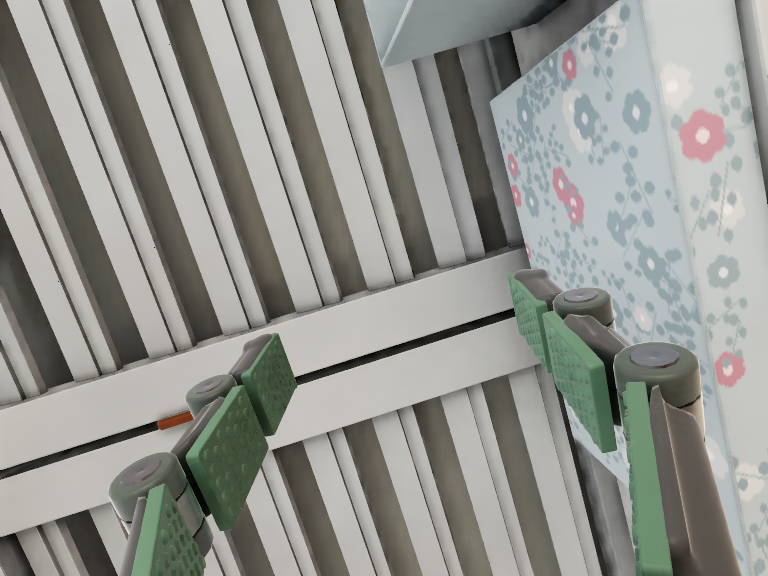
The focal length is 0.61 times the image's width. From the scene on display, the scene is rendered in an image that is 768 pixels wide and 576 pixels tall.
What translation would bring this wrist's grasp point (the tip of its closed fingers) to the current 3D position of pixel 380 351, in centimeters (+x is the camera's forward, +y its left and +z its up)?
(20.3, 0.8, -2.7)

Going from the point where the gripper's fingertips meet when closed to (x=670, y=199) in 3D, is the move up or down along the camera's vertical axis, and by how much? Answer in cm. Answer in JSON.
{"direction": "up", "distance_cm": 5.4}

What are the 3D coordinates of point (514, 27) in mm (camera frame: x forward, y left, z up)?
(280, -76, 152)

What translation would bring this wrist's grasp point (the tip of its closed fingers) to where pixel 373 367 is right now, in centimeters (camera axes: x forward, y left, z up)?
(18.5, 1.3, -3.6)

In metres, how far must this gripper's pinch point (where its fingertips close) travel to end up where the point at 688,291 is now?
0.110

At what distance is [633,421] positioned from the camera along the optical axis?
86 mm

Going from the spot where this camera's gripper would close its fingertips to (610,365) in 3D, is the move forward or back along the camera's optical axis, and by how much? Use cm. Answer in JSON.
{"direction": "back", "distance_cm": 5.5}

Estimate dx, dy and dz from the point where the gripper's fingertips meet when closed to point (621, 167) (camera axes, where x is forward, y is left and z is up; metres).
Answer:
(0.027, -0.092, 0.071)

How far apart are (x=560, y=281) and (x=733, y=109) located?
0.138m

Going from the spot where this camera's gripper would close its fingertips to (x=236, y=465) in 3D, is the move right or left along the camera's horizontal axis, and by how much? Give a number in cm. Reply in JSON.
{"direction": "left", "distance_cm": 4.6}

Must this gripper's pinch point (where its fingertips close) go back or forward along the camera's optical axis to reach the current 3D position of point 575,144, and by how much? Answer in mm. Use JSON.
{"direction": "forward", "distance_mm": 56}

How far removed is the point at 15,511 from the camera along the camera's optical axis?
34.6 centimetres

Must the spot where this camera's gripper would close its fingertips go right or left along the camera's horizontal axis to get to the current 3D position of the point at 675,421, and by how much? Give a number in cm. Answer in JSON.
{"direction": "right", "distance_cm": 5.0}

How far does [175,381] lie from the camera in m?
0.343

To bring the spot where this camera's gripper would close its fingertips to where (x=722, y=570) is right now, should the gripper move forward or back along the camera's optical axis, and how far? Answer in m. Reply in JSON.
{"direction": "back", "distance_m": 0.104}

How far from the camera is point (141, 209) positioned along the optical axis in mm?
332

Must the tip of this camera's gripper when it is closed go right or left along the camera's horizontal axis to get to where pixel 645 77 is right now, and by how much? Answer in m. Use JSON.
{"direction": "right", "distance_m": 0.086}

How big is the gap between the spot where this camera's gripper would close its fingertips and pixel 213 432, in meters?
0.067

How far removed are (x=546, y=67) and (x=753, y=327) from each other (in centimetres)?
14.3

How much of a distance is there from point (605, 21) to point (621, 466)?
0.781 feet
